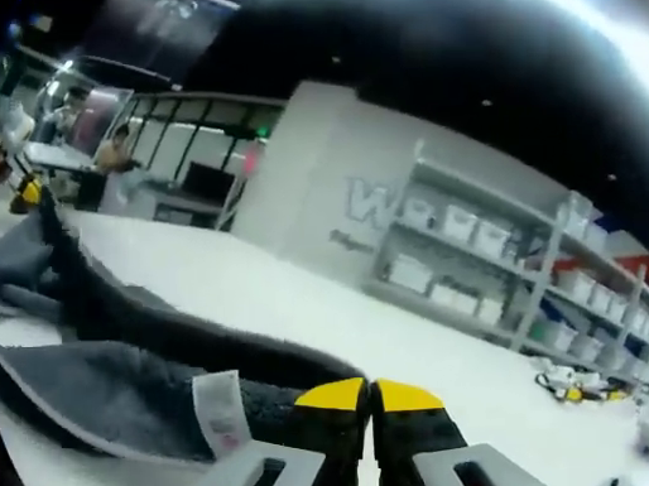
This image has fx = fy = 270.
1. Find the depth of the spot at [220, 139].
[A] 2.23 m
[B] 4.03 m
[B]
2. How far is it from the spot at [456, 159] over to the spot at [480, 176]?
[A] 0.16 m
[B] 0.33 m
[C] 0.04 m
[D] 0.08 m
[B]
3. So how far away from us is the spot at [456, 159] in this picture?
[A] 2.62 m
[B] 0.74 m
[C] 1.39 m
[A]
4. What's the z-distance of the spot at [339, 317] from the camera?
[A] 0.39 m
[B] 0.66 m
[B]
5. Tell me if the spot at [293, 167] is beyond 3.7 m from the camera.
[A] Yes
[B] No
[B]
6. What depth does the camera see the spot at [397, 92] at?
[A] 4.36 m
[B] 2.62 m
[B]
